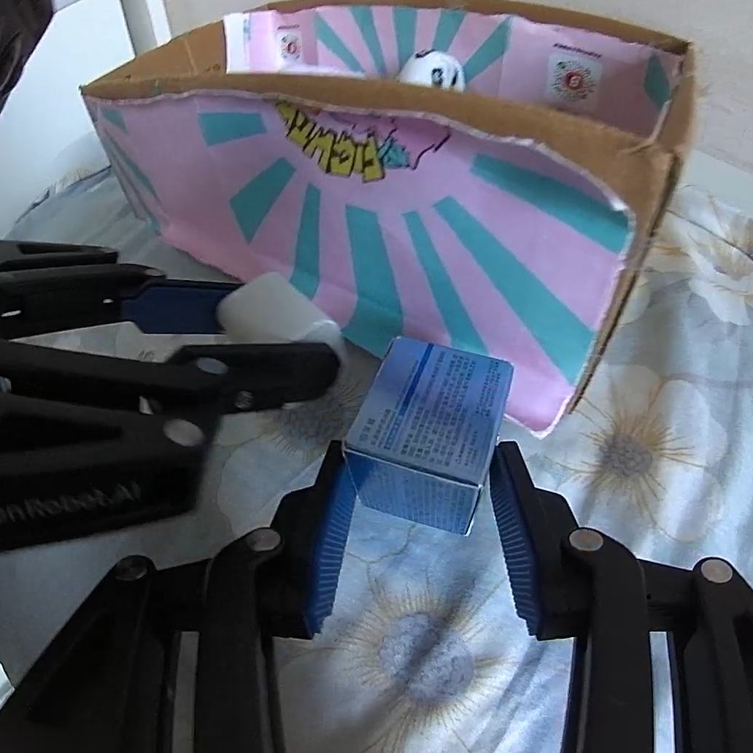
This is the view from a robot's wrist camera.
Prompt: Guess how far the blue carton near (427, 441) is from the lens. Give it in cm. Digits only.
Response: 10.5

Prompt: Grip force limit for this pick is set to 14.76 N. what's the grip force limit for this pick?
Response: The grip force limit is 14.76 N.

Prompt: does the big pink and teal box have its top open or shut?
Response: open at the top

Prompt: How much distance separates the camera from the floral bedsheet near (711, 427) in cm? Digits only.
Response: 13.6

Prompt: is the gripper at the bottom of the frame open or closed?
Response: open, around the small box

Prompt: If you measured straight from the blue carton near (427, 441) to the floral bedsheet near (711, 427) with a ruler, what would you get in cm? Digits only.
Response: 11.0

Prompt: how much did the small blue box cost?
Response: can't tell from the photo

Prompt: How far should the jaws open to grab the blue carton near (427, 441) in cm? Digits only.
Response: 3.4

